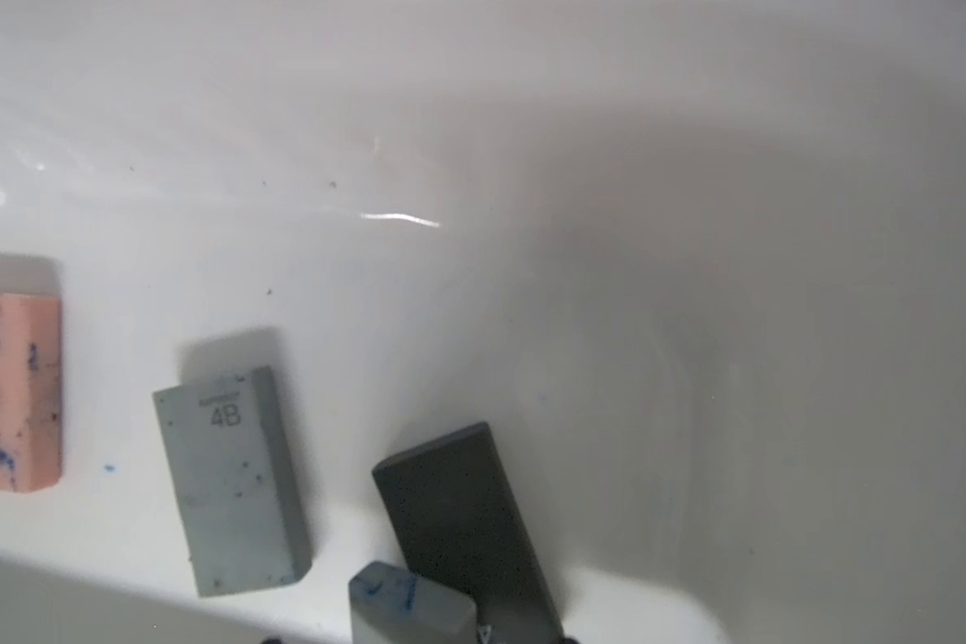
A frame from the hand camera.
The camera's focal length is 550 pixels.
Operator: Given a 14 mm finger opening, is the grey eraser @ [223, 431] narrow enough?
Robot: no
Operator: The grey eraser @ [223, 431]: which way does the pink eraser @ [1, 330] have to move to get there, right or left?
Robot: right
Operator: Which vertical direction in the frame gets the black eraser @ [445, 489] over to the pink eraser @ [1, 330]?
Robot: up
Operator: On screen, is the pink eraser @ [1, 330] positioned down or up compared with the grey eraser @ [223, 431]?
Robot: up
